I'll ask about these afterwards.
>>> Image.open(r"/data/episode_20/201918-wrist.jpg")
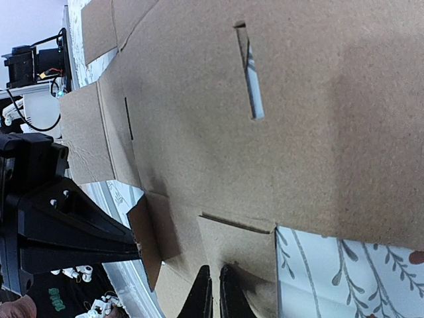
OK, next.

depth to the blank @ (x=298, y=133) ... 5.9 centimeters
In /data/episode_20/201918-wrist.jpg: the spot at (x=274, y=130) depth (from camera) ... 6.6 centimeters
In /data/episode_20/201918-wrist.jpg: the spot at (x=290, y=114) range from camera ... 6.0 centimeters
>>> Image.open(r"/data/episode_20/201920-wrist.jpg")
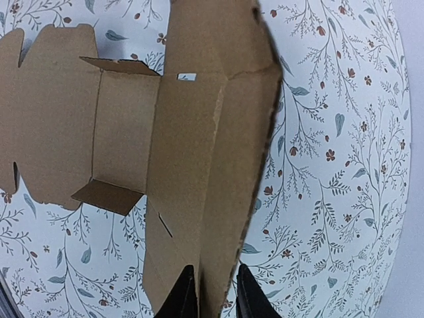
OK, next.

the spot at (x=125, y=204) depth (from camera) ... 18.1 centimeters
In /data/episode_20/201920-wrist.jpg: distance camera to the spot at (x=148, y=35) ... 21.1 centimeters
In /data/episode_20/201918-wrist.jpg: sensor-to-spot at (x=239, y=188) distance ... 8.1 centimeters
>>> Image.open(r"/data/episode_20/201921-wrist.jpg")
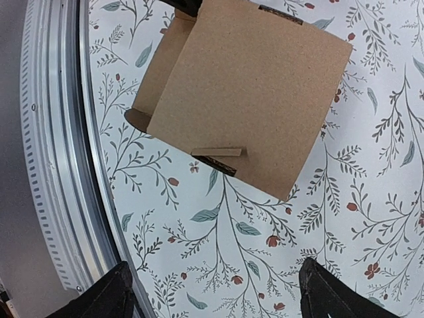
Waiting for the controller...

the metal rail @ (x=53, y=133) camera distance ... 25.1 centimeters
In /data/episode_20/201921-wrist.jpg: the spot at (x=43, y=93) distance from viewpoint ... 25.2 centimeters
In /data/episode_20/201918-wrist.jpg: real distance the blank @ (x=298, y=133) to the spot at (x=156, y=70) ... 7.9 centimeters
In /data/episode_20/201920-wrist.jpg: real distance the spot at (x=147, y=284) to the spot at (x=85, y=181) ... 13.3 centimeters
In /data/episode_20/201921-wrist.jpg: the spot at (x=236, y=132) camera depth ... 13.4 centimeters
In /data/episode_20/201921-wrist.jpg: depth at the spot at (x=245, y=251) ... 20.1 centimeters
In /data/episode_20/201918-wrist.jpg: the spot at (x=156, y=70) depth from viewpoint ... 10.7 centimeters
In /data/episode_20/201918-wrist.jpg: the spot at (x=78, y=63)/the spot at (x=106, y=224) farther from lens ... the spot at (x=78, y=63)
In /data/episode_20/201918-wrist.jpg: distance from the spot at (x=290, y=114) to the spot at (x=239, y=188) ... 3.3 centimeters
